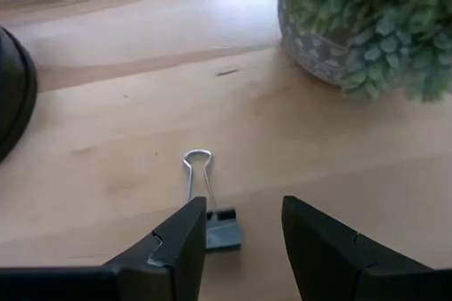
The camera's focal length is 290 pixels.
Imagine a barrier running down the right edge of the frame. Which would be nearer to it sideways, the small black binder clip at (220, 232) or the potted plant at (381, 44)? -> the potted plant
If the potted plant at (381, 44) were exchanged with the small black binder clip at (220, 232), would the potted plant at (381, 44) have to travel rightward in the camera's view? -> no
